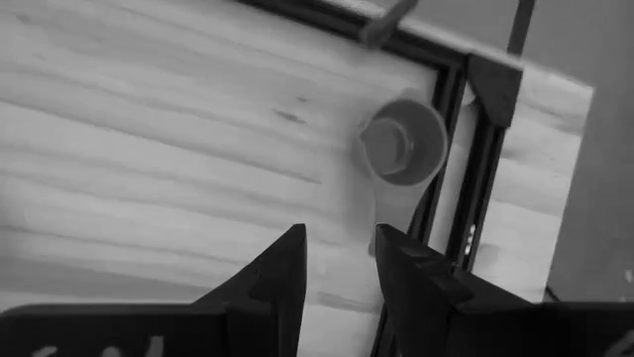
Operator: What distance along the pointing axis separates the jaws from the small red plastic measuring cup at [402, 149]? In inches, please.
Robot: Roughly 8.1in
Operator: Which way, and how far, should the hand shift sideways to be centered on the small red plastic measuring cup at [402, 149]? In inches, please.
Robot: 2.9in right
